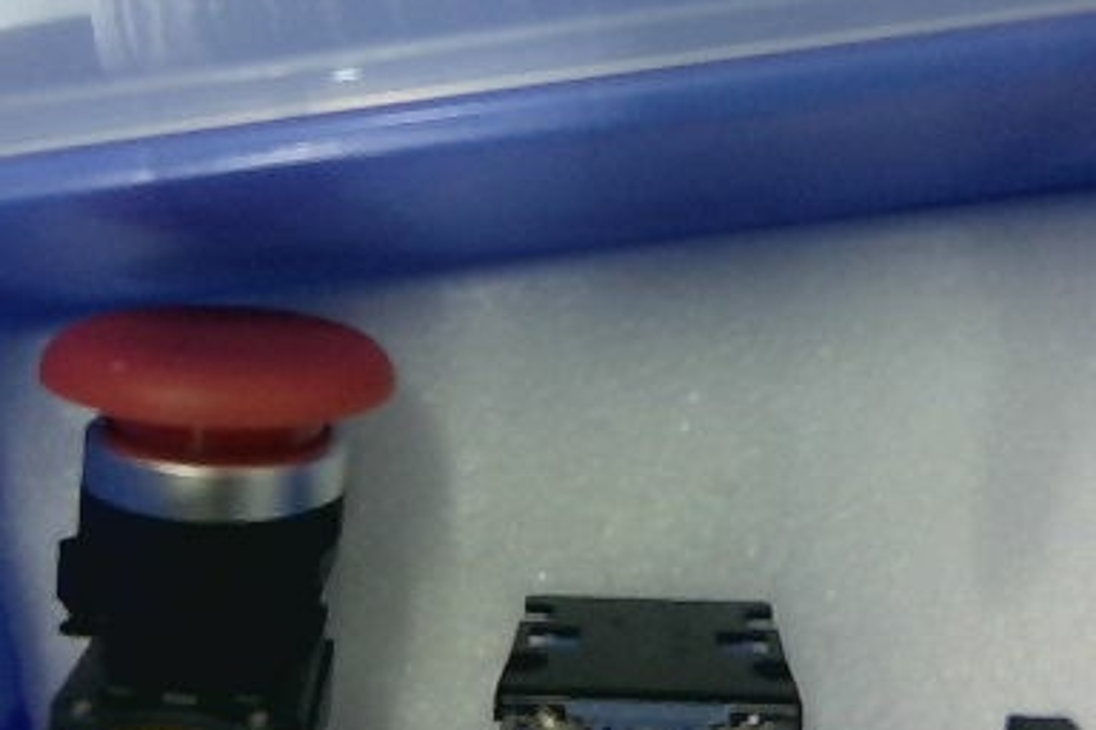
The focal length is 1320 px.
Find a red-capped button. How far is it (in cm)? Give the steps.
Position in the image: (246, 386)
Endpoints: (47, 384), (392, 384)
Span in pixels = 392 - 47 = 345 px
True span ≈ 3.8 cm
Depth = focal length · true span / span in pixels = 1320 · 3.8 / 345 = 14.5 cm
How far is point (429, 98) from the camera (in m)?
0.131
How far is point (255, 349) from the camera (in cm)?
14.6
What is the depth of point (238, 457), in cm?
14.5
